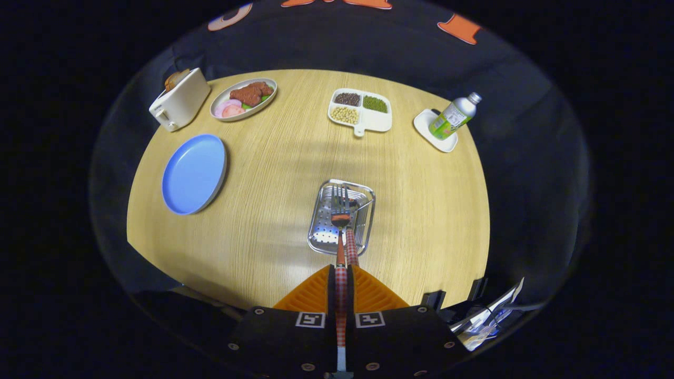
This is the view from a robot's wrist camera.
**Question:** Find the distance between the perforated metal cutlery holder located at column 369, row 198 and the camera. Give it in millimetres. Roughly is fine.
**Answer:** Its depth is about 309 mm.

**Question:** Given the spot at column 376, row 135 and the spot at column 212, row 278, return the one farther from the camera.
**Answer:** The spot at column 376, row 135 is farther.

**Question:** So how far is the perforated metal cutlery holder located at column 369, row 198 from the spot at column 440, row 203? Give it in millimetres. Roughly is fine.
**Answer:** ~160 mm

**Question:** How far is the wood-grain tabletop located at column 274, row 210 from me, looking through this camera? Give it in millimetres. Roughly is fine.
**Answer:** Its depth is about 285 mm.

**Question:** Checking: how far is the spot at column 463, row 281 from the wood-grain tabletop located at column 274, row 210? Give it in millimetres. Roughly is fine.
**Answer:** My estimate is 448 mm.

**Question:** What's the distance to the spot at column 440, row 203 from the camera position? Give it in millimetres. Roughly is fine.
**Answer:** Roughly 322 mm from the viewpoint.

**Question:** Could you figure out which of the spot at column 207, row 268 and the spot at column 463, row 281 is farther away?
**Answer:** The spot at column 463, row 281 lies farther out.

